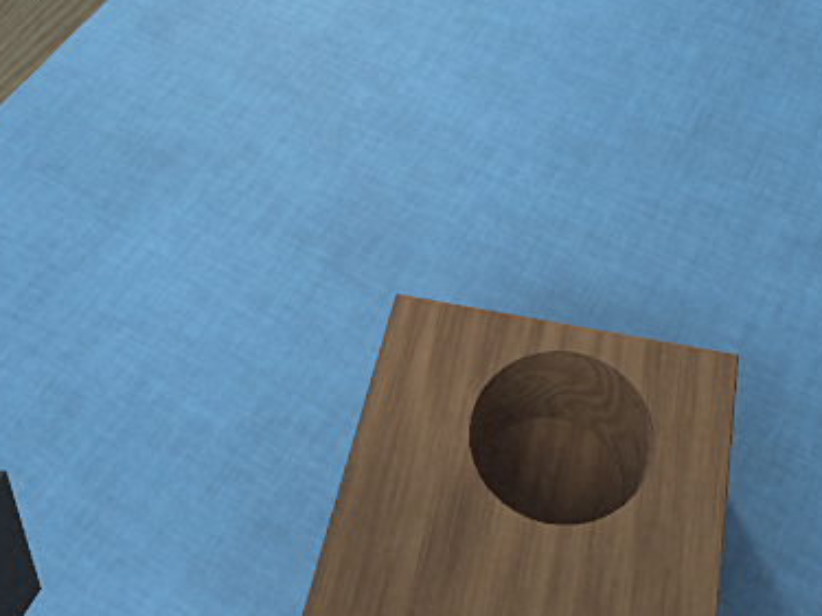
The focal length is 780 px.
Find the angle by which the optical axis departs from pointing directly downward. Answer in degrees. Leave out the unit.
30
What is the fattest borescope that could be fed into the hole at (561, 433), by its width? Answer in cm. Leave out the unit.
3.5
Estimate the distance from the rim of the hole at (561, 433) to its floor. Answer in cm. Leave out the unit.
3.6
